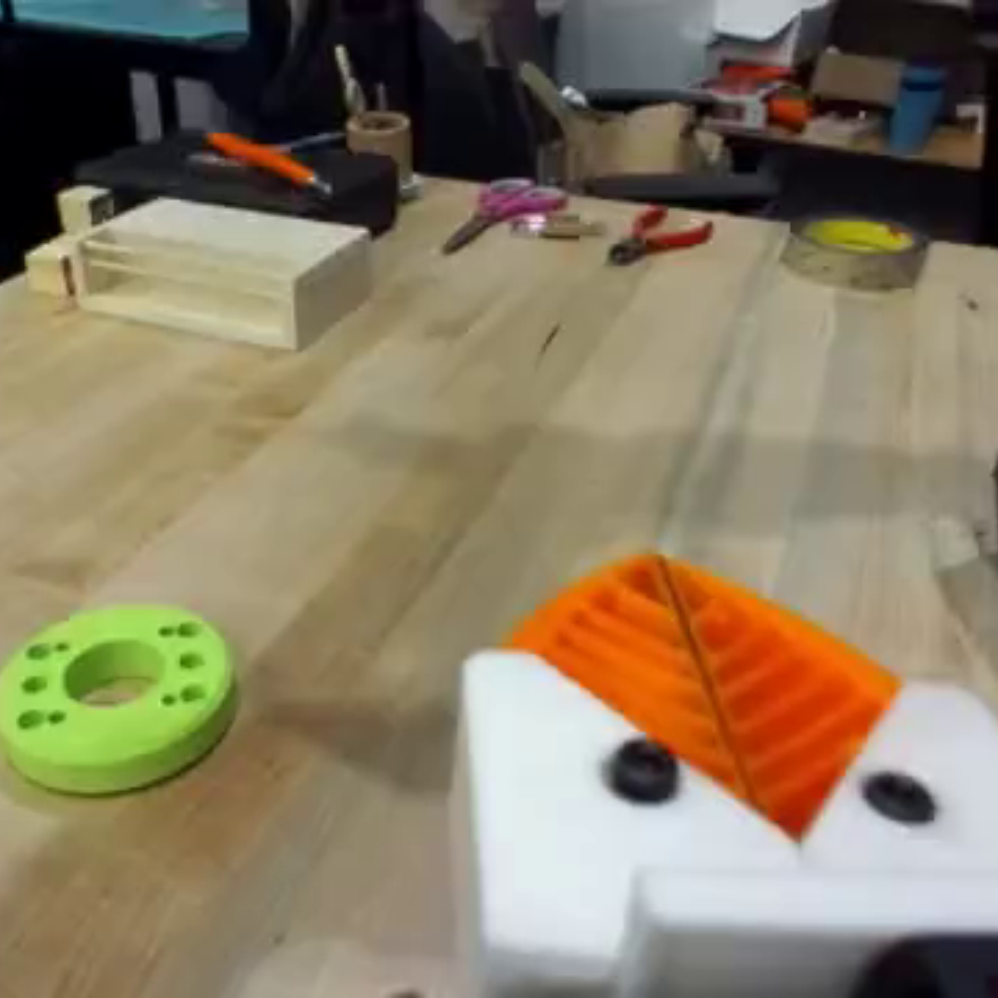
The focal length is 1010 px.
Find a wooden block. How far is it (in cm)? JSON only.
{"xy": [198, 267], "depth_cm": 70.3}
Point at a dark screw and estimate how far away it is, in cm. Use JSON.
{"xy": [641, 763], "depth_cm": 11.4}
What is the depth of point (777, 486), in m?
0.54
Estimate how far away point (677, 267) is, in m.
0.81
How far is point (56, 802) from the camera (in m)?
0.36
